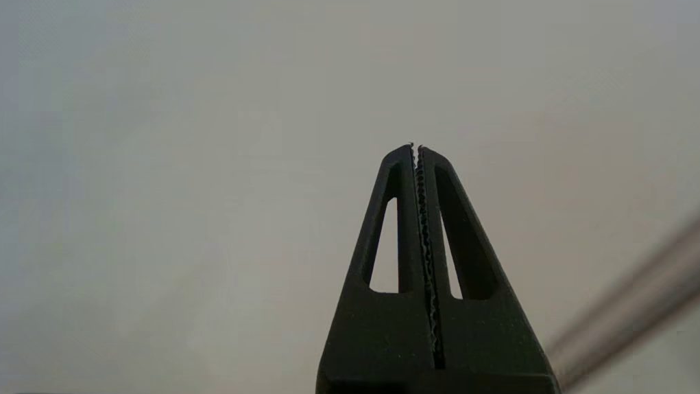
<question>How far apart are the surface at (88, 214) and the surface at (570, 325) in real space, point to point?
[A] 437 millimetres [B] 1842 millimetres [C] 3781 millimetres [D] 898 millimetres</question>
<answer>A</answer>
<question>Give me the range from the camera to the surface at (88, 214).
[A] 100 millimetres [B] 283 millimetres [C] 168 millimetres [D] 59 millimetres</question>
<answer>B</answer>
<question>What's the length of the vector from the surface at (22, 97) to the surface at (592, 308)?
[A] 475 millimetres [B] 326 millimetres [C] 694 millimetres [D] 1012 millimetres</question>
<answer>A</answer>
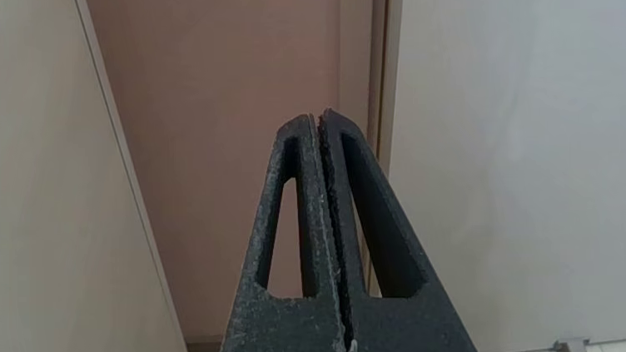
<question>How far apart are the surface at (527, 319) and the surface at (224, 156) in real space, point to point?
[A] 320 millimetres [B] 531 millimetres</question>
<answer>B</answer>
<question>Give me the range from the camera to the surface at (141, 20).
[A] 572 millimetres [B] 125 millimetres [C] 1223 millimetres [D] 267 millimetres</question>
<answer>A</answer>
<question>What's the length of the vector from the surface at (94, 104) to the surface at (356, 86)?
[A] 501 millimetres [B] 161 millimetres [C] 284 millimetres [D] 91 millimetres</question>
<answer>C</answer>
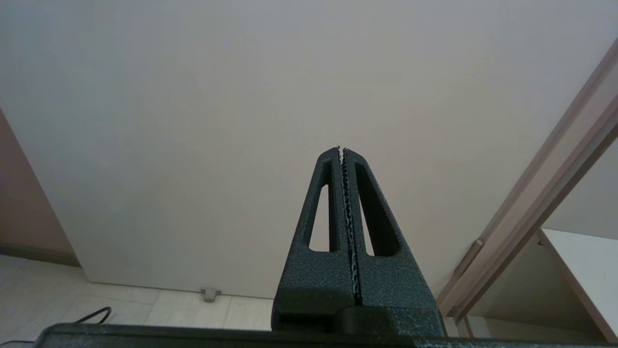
<question>How far apart are the surface at (431, 179) and the surface at (147, 160) in real space, point to point?
[A] 526 millimetres [B] 3004 millimetres [C] 1680 millimetres [D] 940 millimetres</question>
<answer>A</answer>
<question>Give me the range from the camera to the surface at (190, 71).
[A] 1007 millimetres [B] 466 millimetres</question>
<answer>B</answer>
<question>What's the length of the vector from the surface at (190, 71) to the surface at (133, 57)?
[A] 27 millimetres [B] 49 millimetres [C] 86 millimetres</question>
<answer>C</answer>
